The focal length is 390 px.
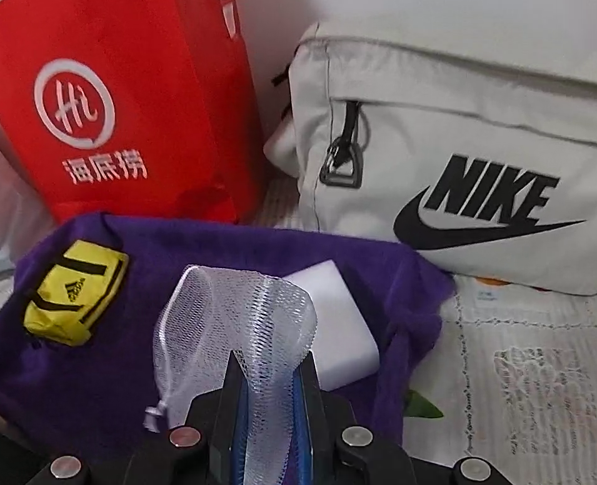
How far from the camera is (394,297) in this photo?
0.245m

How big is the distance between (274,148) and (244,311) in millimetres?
218

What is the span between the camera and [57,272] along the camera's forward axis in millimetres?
301

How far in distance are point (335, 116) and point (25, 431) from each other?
0.312 metres

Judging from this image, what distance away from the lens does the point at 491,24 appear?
1.019 ft

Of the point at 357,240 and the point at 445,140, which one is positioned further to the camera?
the point at 357,240

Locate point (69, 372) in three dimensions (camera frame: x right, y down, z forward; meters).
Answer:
(-0.180, 0.101, 0.251)

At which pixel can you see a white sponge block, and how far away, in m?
(338, 321), 0.228 m

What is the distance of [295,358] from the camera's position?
123mm

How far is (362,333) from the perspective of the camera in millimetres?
219

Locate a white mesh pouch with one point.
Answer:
[238, 334]

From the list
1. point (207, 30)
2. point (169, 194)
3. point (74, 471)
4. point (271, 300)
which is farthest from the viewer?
point (169, 194)

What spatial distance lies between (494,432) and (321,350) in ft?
0.406

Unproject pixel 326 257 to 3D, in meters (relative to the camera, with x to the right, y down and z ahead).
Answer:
(0.020, 0.011, 0.282)

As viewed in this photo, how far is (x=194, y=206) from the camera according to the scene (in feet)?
1.048

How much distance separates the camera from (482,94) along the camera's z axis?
0.226 meters

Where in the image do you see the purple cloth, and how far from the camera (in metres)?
(143,340), 0.272 metres

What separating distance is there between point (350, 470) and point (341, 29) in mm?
273

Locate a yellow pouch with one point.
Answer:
(75, 299)

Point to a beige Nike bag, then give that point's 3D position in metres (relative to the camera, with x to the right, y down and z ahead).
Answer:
(482,171), at (0.123, -0.048, 0.234)

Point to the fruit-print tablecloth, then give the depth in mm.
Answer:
[576, 402], 196 mm

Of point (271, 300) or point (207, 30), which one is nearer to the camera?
point (271, 300)

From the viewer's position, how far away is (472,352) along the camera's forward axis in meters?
0.239
